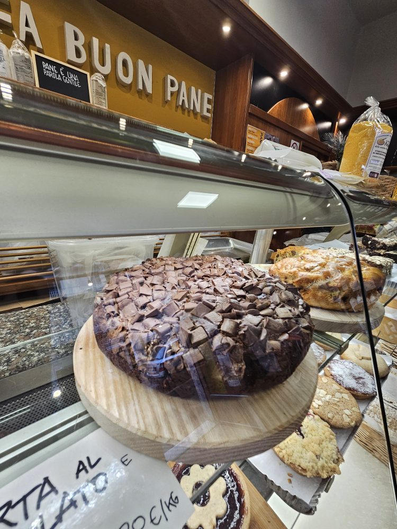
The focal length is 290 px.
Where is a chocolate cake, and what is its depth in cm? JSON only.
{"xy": [202, 325], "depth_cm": 33.7}
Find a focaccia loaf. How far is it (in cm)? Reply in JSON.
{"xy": [328, 278], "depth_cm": 56.2}
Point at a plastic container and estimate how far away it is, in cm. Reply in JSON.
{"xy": [92, 267], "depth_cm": 55.6}
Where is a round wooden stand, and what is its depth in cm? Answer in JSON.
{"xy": [189, 417], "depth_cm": 32.5}
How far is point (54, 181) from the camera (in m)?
0.228
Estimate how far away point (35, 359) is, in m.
0.410
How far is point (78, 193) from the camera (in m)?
0.239
